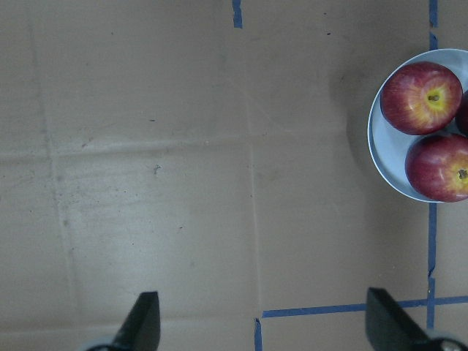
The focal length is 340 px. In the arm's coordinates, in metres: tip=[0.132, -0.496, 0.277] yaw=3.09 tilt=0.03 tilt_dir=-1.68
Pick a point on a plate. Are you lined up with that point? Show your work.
Plate: pixel (389, 144)
Spot straight below the gripper: (245, 203)
Offset right in the image ≈ 0.179 m
Offset up in the image ≈ 0.072 m
Image right, in the arm's axes = (cos(yaw), sin(yaw)) = (cos(3.09), sin(3.09)) = (-0.999, 0.052)
Image up, in the arm's axes = (-sin(yaw), cos(yaw)) = (-0.052, -0.999)
Move = offset right × image right + offset up × image up = 0.179 × (-0.999, 0.052) + 0.072 × (-0.052, -0.999) = (-0.183, -0.063) m
Target = tip + move = (0.132, -0.496) + (-0.183, -0.063) = (-0.051, -0.559) m
Length of the move = √((-0.183)² + (-0.063)²) = 0.194 m
Lined up (within 0.02 m)? 0.194 ≥ 0.02, so no
